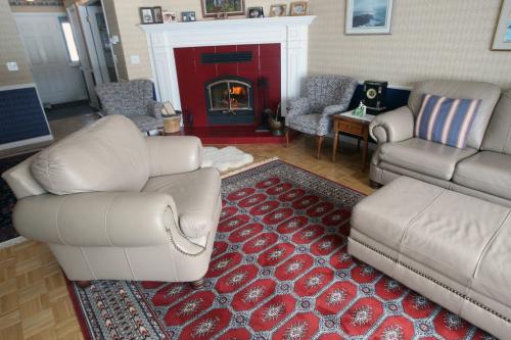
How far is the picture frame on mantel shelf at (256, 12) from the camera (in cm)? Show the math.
Endpoints: (246, 12), (263, 12)
True size ≈ 22.1 cm
Size in the image = 263 − 246 = 17 px
Focal length ≈ 310 px
Distance = focal length × true size ÷ size in the image = 310 × 22.1 ÷ 17 = 403.0 cm
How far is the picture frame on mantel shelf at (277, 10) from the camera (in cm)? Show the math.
Endpoints: (269, 10), (286, 10)
True size ≈ 22.0 cm
Size in the image = 286 − 269 = 17 px
Distance = focal length × true size ÷ size in the image = 310 × 22.0 ÷ 17 = 401.2 cm
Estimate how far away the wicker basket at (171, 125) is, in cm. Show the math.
Endpoints: (172, 115), (172, 133)
True size ≈ 24.1 cm
Size in the image = 133 − 115 = 18 px
Distance = focal length × true size ÷ size in the image = 310 × 24.1 ÷ 18 = 415.1 cm
